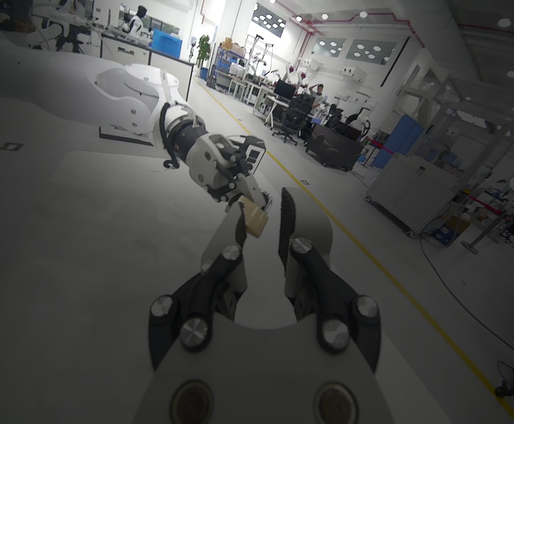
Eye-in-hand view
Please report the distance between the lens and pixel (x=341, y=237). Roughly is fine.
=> 2.0 m.
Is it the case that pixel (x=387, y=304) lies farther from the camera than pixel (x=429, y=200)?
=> No.
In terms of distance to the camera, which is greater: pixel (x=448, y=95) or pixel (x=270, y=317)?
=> Pixel (x=448, y=95).
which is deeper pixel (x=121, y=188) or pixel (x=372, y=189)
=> Pixel (x=372, y=189).
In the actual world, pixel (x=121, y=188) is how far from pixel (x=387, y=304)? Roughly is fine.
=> 1.8 m.
